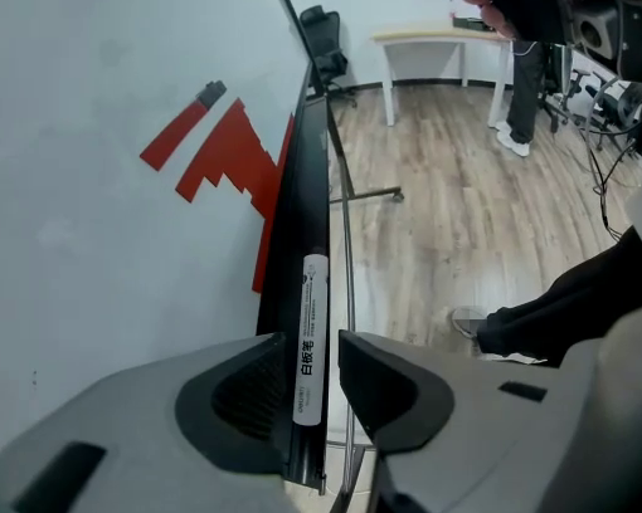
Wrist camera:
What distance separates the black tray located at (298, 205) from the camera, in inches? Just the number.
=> 6.7
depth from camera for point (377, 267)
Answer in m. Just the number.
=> 1.033
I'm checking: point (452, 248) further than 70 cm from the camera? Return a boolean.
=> True
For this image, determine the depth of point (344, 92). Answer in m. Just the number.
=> 1.929
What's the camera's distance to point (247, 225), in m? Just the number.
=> 0.128
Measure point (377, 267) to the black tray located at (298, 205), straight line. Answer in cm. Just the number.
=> 93.0
